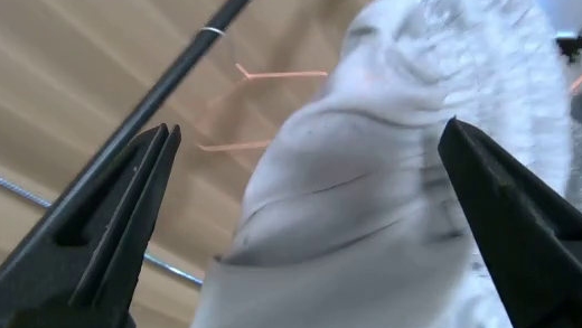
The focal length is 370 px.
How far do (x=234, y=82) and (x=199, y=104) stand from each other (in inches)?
3.37

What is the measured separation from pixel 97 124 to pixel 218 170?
261mm

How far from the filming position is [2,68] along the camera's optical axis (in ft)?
1.76

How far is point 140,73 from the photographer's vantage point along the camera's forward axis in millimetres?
664

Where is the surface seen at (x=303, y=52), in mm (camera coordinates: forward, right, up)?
(832, 28, 257)

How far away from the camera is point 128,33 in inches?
24.65

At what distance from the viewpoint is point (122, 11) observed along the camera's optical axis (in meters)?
0.61

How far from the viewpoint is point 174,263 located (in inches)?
30.81

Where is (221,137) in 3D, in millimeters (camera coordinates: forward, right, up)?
(789, -152, 59)

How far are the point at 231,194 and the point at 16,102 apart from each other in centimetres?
43.0

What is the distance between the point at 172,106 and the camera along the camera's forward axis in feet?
2.34

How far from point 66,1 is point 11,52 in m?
0.11

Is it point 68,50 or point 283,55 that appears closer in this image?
point 68,50

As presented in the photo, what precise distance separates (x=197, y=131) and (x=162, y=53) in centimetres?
17.1

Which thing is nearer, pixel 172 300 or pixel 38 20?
pixel 38 20

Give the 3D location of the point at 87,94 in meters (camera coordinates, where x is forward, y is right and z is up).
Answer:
(0.612, -0.348, 0.119)

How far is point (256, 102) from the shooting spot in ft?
2.61

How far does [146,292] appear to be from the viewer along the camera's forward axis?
0.80 m

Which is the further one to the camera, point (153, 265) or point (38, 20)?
point (153, 265)

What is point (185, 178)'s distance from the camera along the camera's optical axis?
750mm

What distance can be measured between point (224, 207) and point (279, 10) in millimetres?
447
